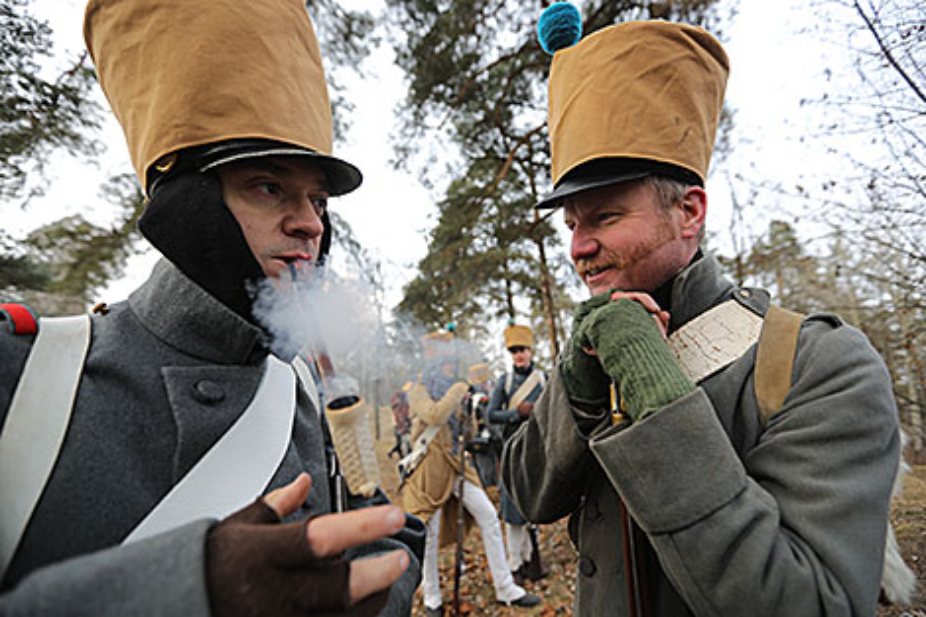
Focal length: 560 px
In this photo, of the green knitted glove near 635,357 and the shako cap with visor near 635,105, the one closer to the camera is the green knitted glove.
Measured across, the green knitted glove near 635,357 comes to 0.08 m.
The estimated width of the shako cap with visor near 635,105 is 0.30 m.
